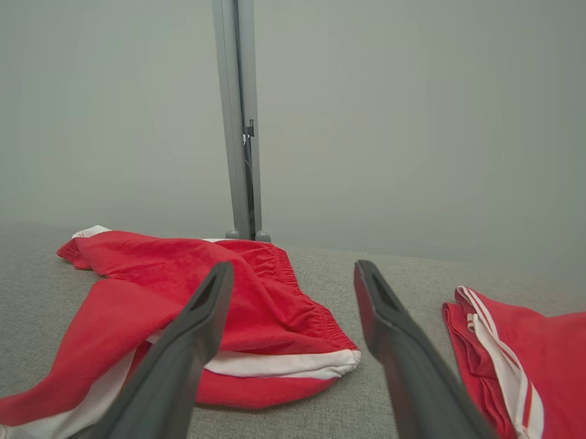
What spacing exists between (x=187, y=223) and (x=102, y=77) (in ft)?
1.175

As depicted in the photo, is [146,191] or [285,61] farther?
[146,191]

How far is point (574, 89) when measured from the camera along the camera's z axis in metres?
0.485

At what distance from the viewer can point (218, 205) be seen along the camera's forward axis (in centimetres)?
71.9

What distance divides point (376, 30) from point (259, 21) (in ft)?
0.679

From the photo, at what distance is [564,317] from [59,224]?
109.7 cm

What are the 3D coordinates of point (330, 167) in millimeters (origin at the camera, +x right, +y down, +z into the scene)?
(77, -107, 633)

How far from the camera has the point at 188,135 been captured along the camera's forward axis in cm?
66.4

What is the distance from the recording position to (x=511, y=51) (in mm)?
489

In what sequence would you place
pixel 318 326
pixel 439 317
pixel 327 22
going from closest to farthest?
pixel 318 326 → pixel 439 317 → pixel 327 22

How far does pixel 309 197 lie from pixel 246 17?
354 mm

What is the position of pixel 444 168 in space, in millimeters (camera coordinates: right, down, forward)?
(287, -96, 582)

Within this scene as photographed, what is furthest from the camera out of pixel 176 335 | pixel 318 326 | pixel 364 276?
pixel 318 326

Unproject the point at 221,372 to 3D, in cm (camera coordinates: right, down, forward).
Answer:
(-4.9, 10.5, 19.8)

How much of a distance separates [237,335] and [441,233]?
1.805 ft

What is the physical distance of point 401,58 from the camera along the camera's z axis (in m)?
0.531

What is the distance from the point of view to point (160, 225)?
2.550ft

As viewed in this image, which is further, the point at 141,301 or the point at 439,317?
the point at 439,317

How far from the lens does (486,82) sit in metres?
0.513

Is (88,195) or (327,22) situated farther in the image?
(88,195)

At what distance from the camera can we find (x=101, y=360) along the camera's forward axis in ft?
0.553

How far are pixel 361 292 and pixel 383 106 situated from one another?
545 mm

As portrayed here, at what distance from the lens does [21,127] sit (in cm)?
74.6
